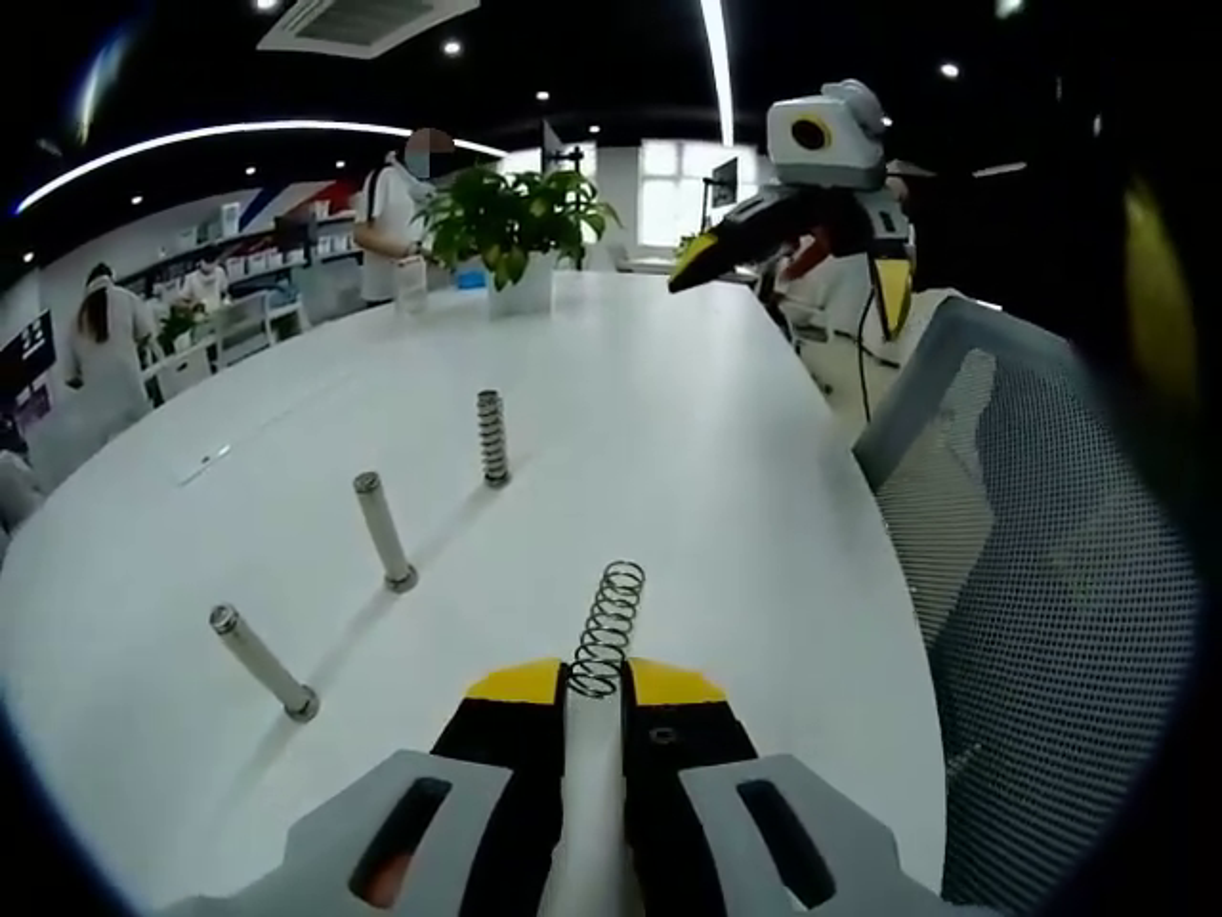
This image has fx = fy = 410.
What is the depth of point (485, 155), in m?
4.278
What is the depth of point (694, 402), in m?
0.365
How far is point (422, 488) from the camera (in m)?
0.241
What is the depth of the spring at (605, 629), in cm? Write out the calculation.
True span ≈ 2.0 cm
Edges: (584, 623), (630, 636)
Span in pixels = √((630 - 584)² + (636 - 623)²) = 48 px
Distance from the camera = focal length × true span / span in pixels = 410 × 2.0 / 48 = 17.1 cm
